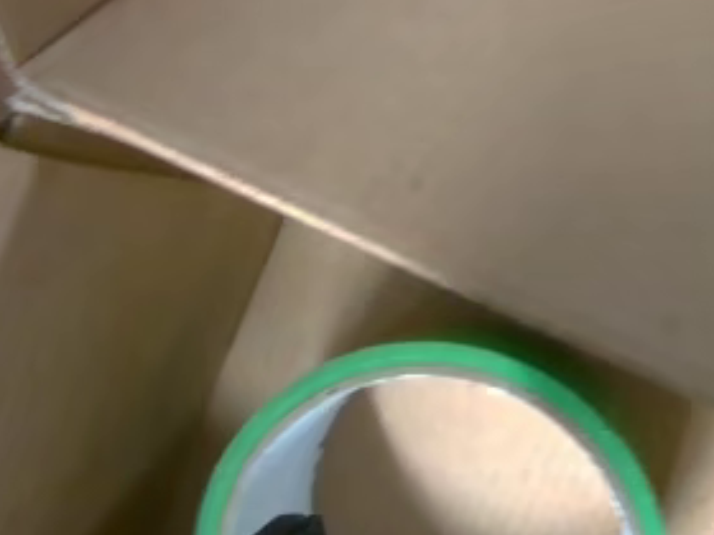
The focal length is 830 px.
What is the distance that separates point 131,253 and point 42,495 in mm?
48

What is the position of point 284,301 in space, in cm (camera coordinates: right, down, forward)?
(-1.7, 0.9, 21.2)

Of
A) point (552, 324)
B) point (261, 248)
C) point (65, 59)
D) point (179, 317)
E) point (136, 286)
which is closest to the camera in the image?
point (552, 324)

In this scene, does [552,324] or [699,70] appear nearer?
[552,324]

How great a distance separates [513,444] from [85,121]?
0.12 m

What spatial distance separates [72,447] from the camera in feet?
0.54

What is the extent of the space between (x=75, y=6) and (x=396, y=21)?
0.04 m

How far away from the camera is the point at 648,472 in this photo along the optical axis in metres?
0.19

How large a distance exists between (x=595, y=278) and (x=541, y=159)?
21 mm

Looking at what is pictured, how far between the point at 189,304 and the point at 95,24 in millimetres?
75

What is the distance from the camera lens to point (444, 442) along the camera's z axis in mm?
201

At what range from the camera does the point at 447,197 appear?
0.11m

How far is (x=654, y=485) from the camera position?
187mm

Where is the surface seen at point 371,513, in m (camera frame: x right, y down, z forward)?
(0.004, 0.061, 0.207)

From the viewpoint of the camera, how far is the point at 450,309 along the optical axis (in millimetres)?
201

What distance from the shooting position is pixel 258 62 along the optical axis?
121 millimetres

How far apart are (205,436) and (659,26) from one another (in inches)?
5.86

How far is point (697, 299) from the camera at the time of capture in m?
0.10

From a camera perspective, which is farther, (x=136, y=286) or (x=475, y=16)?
(x=136, y=286)

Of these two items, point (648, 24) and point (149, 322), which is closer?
point (648, 24)

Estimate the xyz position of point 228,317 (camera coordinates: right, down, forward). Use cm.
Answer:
(-2.9, 1.2, 20.7)

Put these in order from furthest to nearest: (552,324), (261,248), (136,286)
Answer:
(261,248)
(136,286)
(552,324)

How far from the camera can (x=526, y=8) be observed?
5.25 inches
